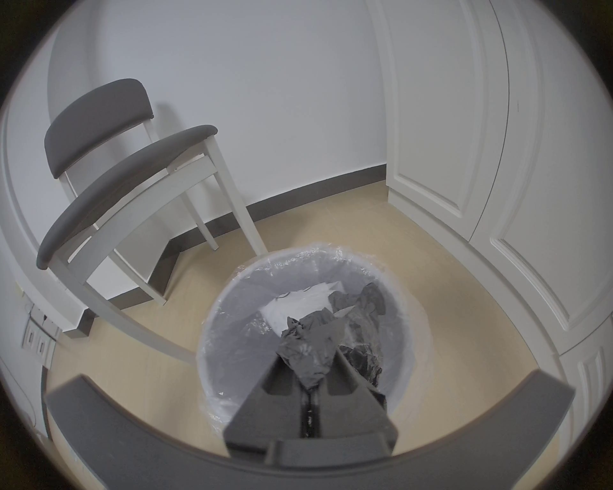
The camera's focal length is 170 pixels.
The point at <326, 157> sits seventy-one centimetres from the camera.
The distance of the point at <213, 121> from the point at <426, 251> is about eighty-nine centimetres.
distance from the point at <287, 229> to the point at <304, 177> is roughly twenty-seven centimetres
The depth of the point at <179, 344> is thirty-nine centimetres.
Checking the point at <426, 251> against the point at <228, 272>, the farther from the camera turns out to be the point at <228, 272>.
